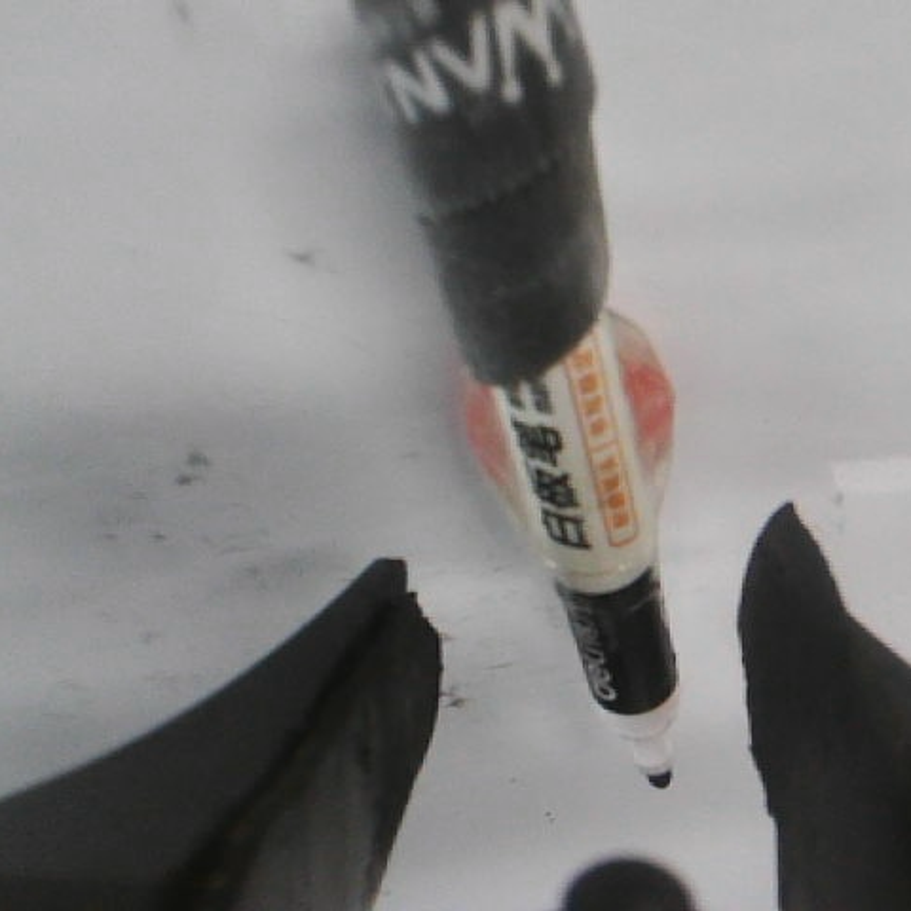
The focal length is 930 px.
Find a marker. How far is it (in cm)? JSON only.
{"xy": [484, 80], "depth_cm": 8.0}
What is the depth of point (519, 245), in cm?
9.1
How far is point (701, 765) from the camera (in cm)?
19.2
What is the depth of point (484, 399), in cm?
11.4
